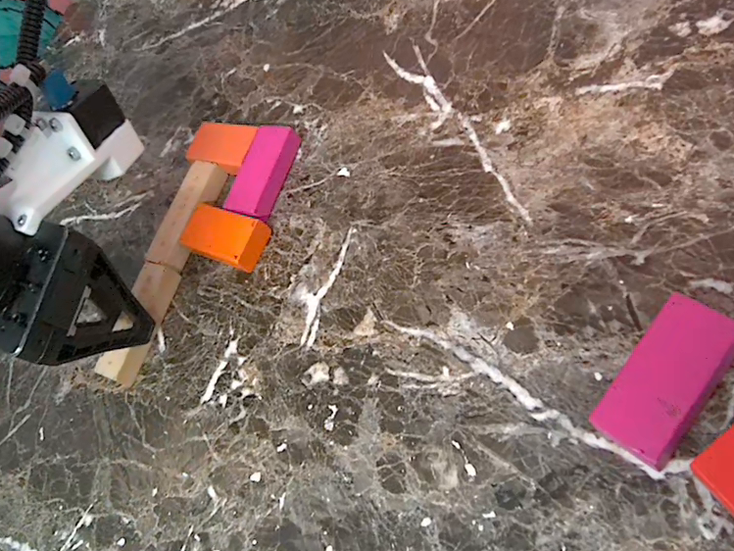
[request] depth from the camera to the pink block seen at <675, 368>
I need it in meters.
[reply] 0.254
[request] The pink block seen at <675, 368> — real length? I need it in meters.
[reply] 0.060
